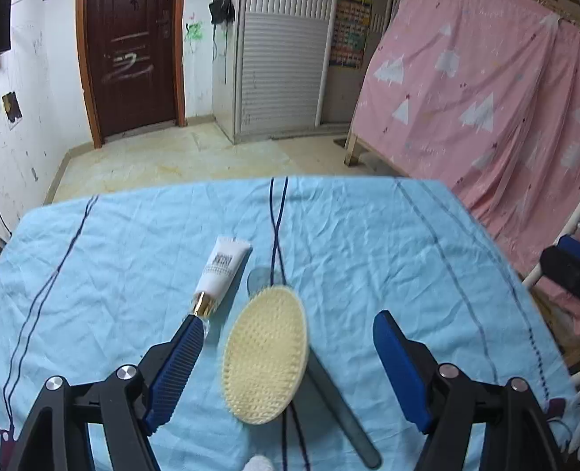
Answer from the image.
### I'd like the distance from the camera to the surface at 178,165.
172.0 centimeters.

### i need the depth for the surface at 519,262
Looks like 90.5 centimeters.

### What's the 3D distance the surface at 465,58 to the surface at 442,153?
~56.7 centimeters

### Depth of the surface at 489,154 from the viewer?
The depth is 98.5 centimeters.

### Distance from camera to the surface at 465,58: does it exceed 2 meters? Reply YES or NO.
NO.

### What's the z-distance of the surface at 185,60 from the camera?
It's about 183.3 centimeters away.

